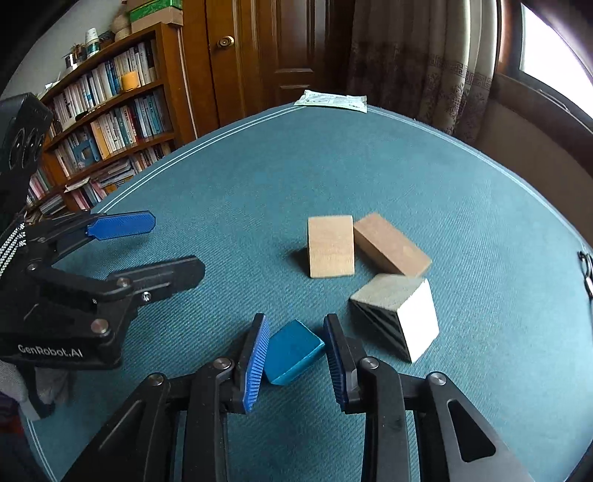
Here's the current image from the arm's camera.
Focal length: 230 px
1. If someone pokes the right side of the brown rectangular block at (x=391, y=245) from the camera's perspective, does it slide farther or closer with respect to the blue triangular block at (x=293, y=352)?
closer
2. If a vertical line is drawn on the image halfway between the brown rectangular block at (x=391, y=245) and the blue triangular block at (x=293, y=352), is the brown rectangular block at (x=391, y=245) to its right or left?
right
